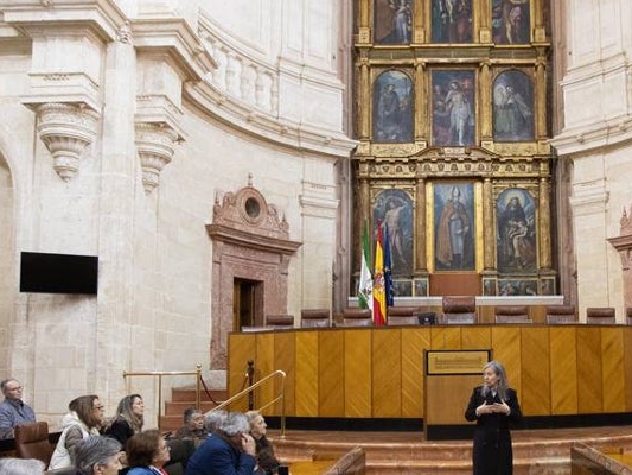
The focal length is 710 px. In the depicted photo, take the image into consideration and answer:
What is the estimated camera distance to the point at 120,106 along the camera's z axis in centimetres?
956

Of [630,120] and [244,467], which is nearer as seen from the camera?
[244,467]

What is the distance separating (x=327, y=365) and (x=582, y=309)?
22.2 feet

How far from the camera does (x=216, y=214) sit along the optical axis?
12.1m

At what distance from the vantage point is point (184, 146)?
11.4 meters

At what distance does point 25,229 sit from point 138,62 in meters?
2.69

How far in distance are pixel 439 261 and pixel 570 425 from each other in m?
6.85

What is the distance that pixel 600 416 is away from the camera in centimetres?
866

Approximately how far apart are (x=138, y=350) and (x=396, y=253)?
7224 millimetres

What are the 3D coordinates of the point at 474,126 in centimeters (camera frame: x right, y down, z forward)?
(353, -238, 1576)

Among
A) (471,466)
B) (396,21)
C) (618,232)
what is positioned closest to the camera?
(471,466)

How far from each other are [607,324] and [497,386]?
372 cm

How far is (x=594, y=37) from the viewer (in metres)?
14.4

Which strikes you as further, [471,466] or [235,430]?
[471,466]

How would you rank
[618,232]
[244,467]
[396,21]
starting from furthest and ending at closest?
[396,21]
[618,232]
[244,467]

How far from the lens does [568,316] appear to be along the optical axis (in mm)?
10804

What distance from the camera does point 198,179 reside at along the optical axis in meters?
11.8

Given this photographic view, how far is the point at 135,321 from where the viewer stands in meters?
9.37

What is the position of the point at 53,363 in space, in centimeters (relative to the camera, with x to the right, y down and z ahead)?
(-301, 151, 866)

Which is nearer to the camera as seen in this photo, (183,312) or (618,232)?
(183,312)

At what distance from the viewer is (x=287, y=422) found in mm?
9592

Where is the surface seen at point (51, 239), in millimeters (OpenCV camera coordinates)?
(-3053, 80, 8954)

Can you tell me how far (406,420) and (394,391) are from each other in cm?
41
